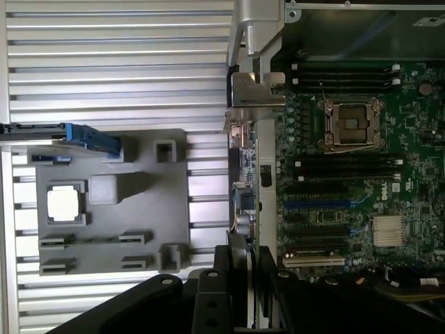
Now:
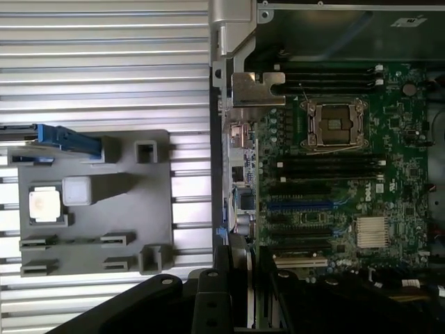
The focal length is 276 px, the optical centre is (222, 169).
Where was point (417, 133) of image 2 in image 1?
[433, 132]
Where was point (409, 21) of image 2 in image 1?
[431, 21]
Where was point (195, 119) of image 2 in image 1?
[212, 118]
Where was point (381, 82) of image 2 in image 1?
[398, 81]
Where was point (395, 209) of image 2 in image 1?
[411, 208]
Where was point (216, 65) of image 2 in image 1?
[242, 65]
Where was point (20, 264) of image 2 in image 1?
[38, 263]
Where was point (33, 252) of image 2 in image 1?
[52, 251]
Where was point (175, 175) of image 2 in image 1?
[192, 174]
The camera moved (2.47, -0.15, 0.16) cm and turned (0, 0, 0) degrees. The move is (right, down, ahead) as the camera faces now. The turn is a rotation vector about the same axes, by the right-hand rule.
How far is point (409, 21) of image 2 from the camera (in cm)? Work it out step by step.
Same point in image 1: (431, 21)
Lens distortion: small
Without the rotation = (431, 21) rotated by (0, 0, 0) degrees = (431, 21)
Shift in x = 431 - 409 = 22 px
Pixels from centre = 431 - 222 = 209 px
Depth = (focal length * move right - pixels from centre * move ahead) / shift = (276 * 2.47 - 209 * 0.16) / 22 = (681.72 - 33.44) / 22 = 648.28 / 22 = 29.5 cm
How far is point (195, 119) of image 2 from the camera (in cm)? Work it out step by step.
Same point in image 1: (212, 118)
Lens distortion: small
Without the rotation = (212, 118) rotated by (0, 0, 0) degrees = (212, 118)
Shift in x = 212 - 195 = 17 px
Pixels from centre = 212 - 222 = -10 px
Depth = (focal length * move right - pixels from centre * move ahead) / shift = (276 * 2.47 - (-10) * 0.16) / 17 = (681.72 - (-1.6)) / 17 = 683.32 / 17 = 40.2 cm
